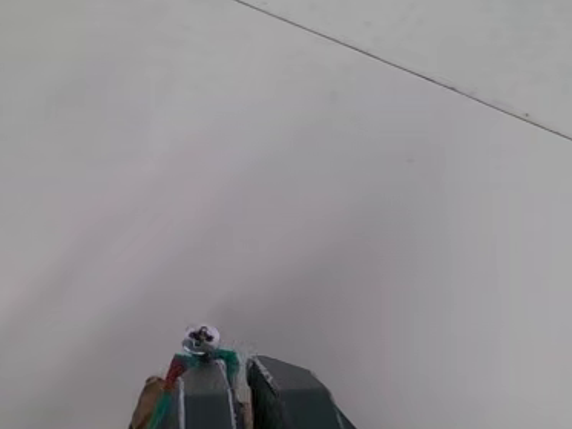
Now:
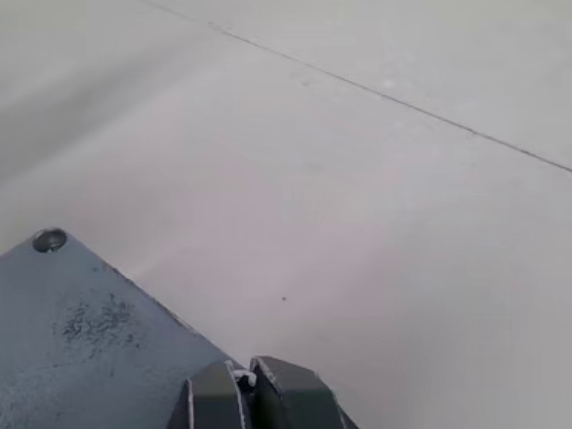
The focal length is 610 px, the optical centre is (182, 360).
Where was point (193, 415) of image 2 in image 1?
on the gripper
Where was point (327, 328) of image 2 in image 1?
out of view
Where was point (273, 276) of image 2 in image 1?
out of view
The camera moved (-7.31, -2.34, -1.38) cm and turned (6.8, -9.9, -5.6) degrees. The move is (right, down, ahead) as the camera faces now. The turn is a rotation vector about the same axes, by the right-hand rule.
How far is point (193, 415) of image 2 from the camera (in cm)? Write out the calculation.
Same point in image 1: it moves with the camera, so can't triangulate
Estimated depth ≈ 7.9 cm
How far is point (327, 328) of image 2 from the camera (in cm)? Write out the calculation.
Same point in image 1: out of view, so can't triangulate
Estimated depth ≈ 18.8 cm
